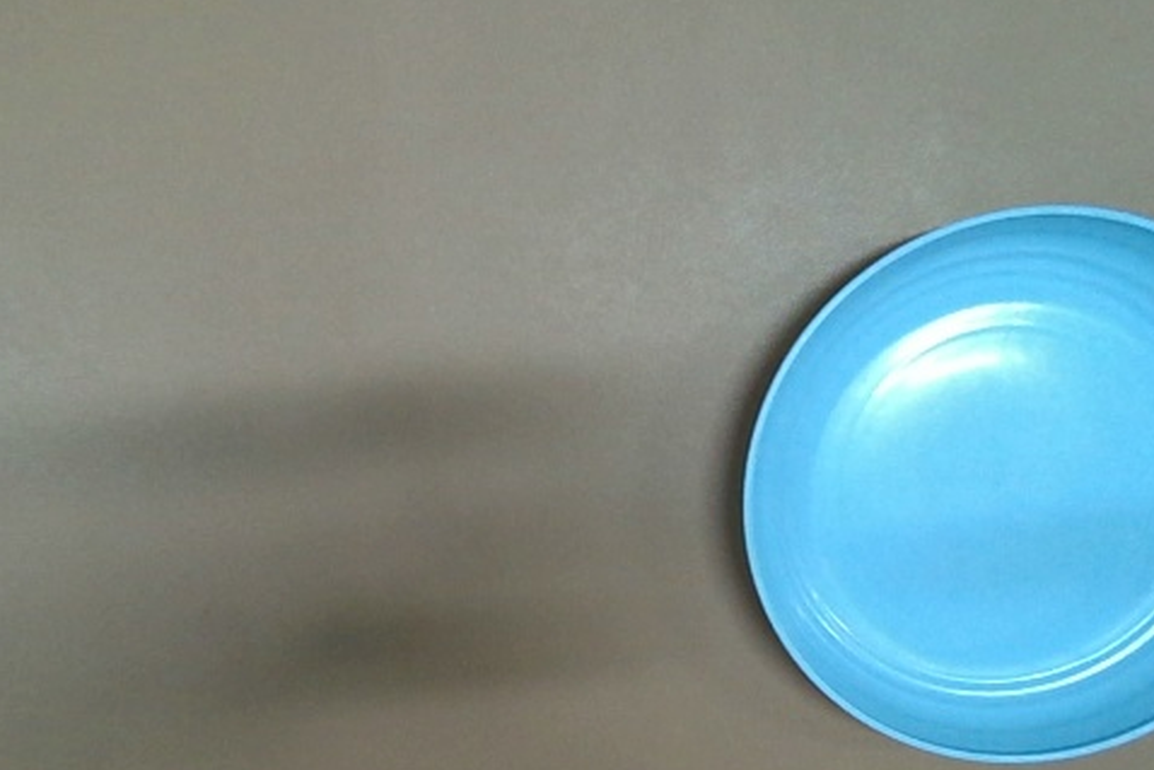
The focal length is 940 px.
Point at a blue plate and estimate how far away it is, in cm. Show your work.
Location: (1012, 493)
Endpoints: (1013, 211), (1013, 759)
Apparent span = 759 - 211 = 548 px
True span ≈ 19.5 cm
Depth = focal length * true span / apparent span = 940 * 19.5 / 548 = 33.4 cm
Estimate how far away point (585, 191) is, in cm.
34.0
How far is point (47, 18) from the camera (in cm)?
34.3
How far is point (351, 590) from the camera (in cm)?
37.2
